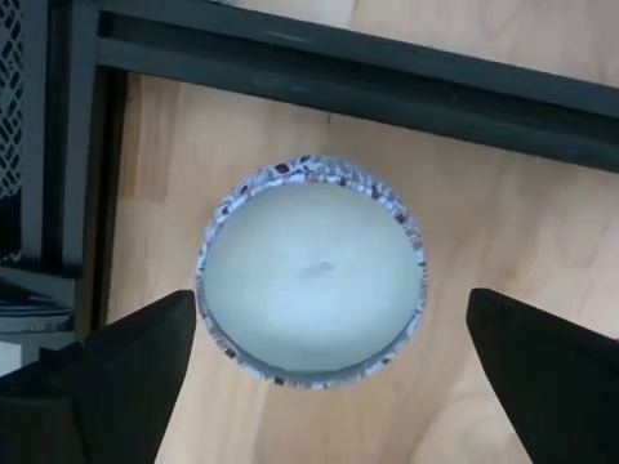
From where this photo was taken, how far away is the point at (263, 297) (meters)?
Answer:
Looks like 0.118 meters.
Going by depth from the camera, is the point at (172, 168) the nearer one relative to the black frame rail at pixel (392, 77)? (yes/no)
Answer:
No.
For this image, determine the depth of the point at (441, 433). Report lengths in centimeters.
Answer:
Estimated at 16.5 centimeters.
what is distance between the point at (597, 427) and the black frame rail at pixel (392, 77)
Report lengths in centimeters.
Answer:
Roughly 8.9 centimeters.
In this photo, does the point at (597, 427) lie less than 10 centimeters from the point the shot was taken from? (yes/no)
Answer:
Yes.
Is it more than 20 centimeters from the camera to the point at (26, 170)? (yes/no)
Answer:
No.
